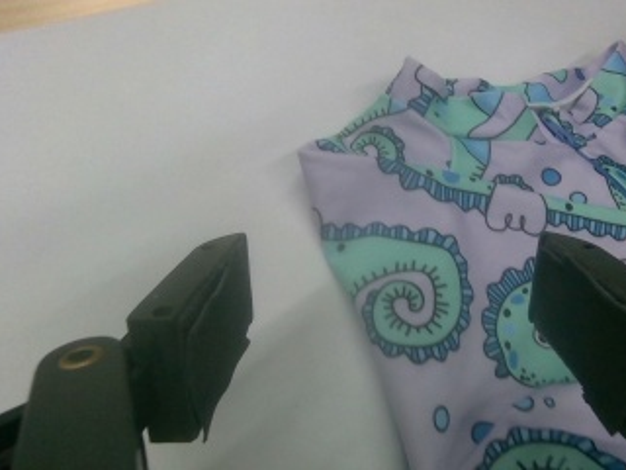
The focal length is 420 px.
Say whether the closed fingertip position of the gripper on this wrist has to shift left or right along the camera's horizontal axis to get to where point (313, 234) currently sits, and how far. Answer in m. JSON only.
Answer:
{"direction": "left", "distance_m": 0.020}

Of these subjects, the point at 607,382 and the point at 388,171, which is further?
the point at 388,171

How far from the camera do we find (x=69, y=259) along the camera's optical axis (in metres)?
0.136

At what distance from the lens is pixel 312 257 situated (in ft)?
0.467

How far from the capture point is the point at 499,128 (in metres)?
0.180

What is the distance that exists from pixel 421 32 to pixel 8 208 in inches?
7.91

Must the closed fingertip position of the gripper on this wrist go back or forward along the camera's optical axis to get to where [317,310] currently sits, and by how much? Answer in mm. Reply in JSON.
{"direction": "forward", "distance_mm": 21}

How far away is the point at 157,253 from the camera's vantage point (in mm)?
139

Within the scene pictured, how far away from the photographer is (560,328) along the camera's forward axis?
0.085 metres

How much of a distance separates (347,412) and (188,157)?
10.6cm

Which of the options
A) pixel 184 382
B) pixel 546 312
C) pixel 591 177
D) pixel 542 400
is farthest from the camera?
pixel 591 177

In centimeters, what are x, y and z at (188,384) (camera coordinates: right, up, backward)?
(-1.9, -2.4, -6.9)

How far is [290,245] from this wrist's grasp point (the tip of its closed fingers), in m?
0.043

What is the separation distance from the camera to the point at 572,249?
85 millimetres

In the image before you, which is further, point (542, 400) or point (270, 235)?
point (270, 235)

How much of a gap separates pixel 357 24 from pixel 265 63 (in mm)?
60

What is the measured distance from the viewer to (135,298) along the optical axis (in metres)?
0.130

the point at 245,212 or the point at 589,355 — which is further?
the point at 245,212

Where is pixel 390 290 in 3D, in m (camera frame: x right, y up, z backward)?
(0.025, -0.018, -0.135)

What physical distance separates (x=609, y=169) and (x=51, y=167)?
21.8cm

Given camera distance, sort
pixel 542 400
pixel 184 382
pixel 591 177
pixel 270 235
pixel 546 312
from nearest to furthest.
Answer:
pixel 184 382, pixel 546 312, pixel 542 400, pixel 270 235, pixel 591 177

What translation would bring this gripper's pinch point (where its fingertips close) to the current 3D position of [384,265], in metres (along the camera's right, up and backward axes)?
(0.004, -0.004, -0.030)

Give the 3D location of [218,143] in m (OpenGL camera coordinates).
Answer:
(-0.036, 0.035, -0.167)

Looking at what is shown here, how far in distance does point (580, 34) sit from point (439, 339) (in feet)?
0.729

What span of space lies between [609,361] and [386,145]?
0.119 metres

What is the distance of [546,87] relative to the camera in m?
0.204

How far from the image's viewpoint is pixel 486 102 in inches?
7.29
